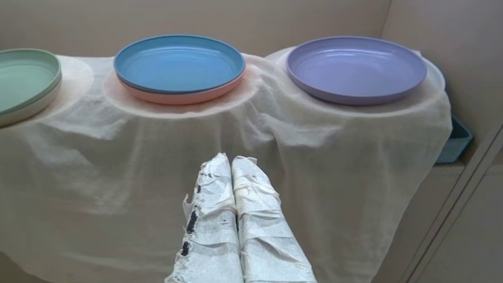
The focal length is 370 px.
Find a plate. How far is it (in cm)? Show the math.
Position in the image: (356, 68)
Endpoints: (287, 71), (426, 71)
Apparent size = 426 − 287 = 139 px
Physical size ≈ 19.0 cm
Distance = focal length × physical size ÷ apparent size = 370 × 19.0 ÷ 139 = 50.6 cm
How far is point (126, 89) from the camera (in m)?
0.501
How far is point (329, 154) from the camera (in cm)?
47.2
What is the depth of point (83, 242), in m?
0.466
